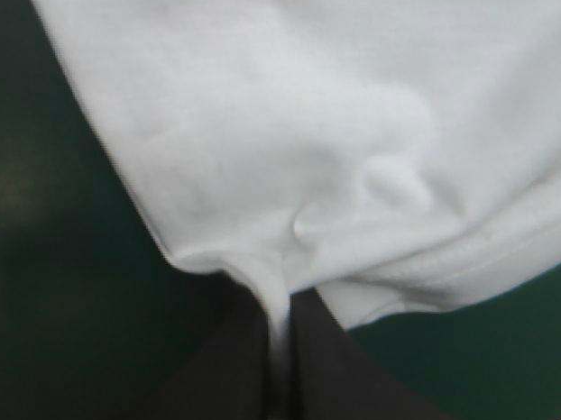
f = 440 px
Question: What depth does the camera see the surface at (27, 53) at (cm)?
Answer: 10 centimeters

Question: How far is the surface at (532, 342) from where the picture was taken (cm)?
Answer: 15 centimeters

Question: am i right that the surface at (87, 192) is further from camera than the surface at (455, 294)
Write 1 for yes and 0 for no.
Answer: 0

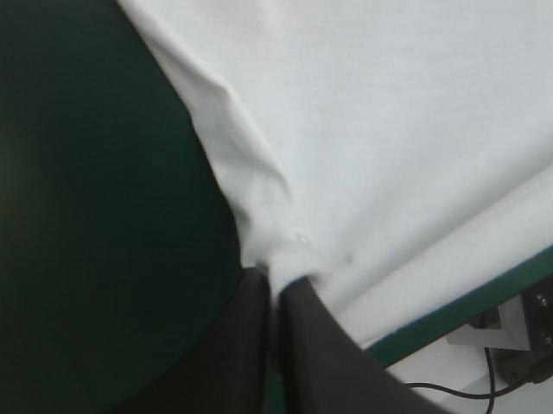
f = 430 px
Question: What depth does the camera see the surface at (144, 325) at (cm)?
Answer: 17 centimeters

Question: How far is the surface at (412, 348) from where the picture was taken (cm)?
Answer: 21 centimeters

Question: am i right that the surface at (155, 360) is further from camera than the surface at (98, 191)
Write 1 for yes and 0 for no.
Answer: 1

